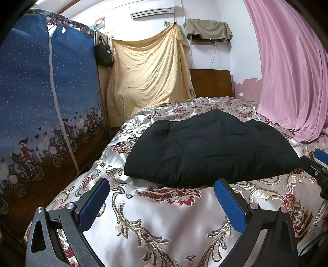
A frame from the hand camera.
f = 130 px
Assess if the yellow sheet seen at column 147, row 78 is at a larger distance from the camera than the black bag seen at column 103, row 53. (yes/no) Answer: yes
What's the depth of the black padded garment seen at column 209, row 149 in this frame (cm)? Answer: 25.9 centimetres or so.
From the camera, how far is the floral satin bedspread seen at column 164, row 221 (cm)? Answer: I'd say 12.3 centimetres.
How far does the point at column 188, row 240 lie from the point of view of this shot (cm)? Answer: I'd estimate 10.7 centimetres.
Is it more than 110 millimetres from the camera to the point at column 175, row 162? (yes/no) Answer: yes
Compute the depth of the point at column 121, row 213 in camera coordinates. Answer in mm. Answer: Around 126 millimetres.
